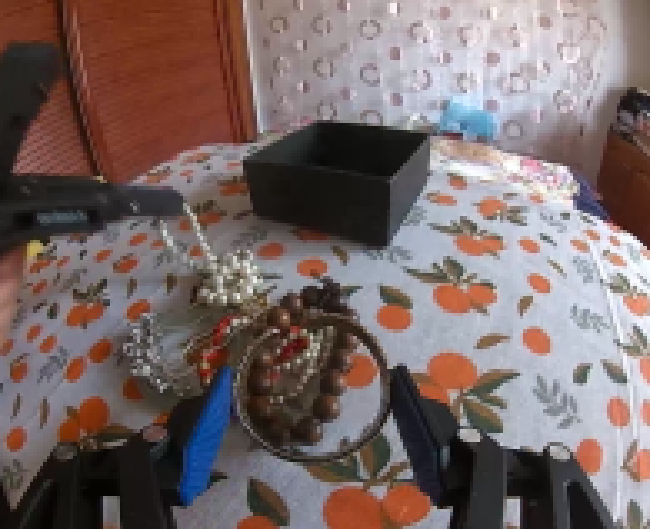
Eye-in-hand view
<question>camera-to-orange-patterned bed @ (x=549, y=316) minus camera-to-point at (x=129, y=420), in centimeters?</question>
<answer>3.8</answer>
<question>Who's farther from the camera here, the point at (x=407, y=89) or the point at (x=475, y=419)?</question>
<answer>point at (x=407, y=89)</answer>
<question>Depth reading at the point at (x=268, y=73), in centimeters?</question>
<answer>200.5</answer>
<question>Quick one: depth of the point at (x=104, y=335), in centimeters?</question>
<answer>18.6</answer>
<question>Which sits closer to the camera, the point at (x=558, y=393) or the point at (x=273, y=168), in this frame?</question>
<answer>point at (x=558, y=393)</answer>
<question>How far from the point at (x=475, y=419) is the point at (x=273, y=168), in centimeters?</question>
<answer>21.6</answer>
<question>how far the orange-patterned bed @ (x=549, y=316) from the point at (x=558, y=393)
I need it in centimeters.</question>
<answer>5.9</answer>
